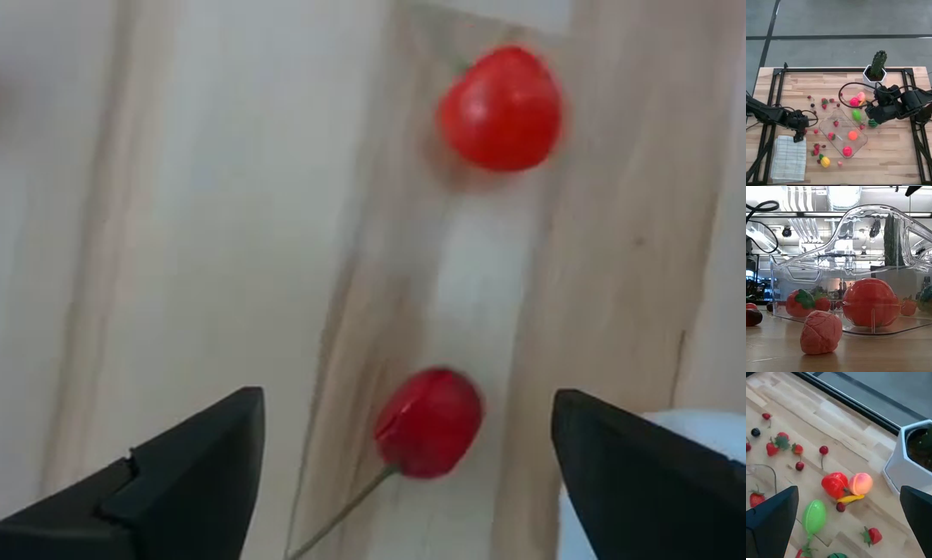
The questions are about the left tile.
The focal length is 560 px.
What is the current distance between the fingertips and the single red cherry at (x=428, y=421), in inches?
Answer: 0.3 in
